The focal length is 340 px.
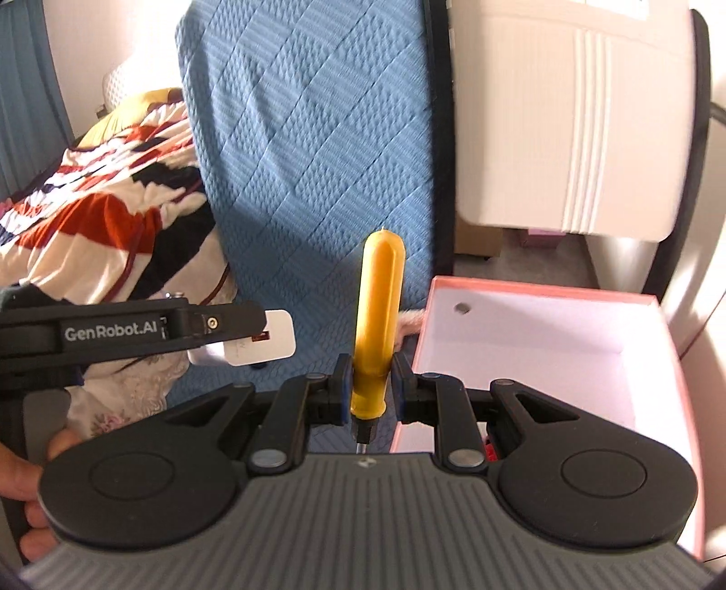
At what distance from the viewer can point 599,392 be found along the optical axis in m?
0.36

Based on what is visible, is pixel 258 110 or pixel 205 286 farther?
pixel 205 286

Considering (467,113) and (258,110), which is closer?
(467,113)

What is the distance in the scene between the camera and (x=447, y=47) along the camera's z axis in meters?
0.26

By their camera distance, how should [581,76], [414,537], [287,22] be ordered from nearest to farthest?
1. [414,537]
2. [581,76]
3. [287,22]

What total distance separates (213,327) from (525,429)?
0.395 feet

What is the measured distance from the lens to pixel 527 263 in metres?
1.12

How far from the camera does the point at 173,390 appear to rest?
1.472 feet

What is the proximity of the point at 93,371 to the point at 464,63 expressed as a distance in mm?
573

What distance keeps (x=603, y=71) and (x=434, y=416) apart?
1.200 ft

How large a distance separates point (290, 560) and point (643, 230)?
18.01 inches

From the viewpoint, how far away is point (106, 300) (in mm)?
361

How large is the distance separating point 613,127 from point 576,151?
0.185 feet

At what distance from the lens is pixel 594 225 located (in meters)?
0.33

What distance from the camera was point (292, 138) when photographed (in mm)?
388

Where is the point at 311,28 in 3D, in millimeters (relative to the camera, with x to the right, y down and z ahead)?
(-66, -291, 294)

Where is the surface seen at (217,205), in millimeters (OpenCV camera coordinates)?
(-242, -128, 486)

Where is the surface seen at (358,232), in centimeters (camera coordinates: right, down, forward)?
(-1.4, -7.1, 44.2)

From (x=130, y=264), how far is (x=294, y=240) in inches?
10.09

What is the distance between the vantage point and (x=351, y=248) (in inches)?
18.19

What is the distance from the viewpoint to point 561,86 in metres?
0.25

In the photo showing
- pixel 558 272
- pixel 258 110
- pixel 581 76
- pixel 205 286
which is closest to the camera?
pixel 581 76

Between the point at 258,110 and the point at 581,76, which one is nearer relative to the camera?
the point at 581,76
